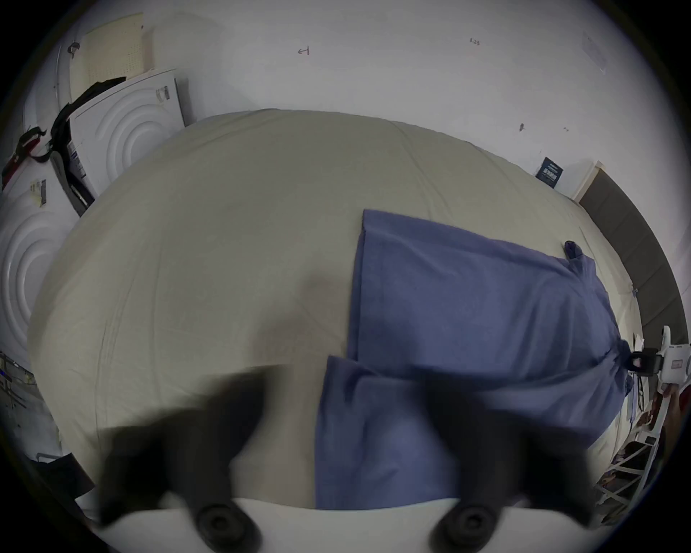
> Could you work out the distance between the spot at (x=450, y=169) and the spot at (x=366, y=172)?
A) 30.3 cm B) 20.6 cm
B
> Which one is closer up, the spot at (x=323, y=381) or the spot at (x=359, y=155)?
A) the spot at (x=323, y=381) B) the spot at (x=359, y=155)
A
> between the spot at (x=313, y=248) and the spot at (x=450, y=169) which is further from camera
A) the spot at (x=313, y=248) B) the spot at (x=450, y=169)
B
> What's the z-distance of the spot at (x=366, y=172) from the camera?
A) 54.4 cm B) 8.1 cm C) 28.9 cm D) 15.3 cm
C
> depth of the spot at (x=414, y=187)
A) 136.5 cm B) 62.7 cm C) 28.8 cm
C
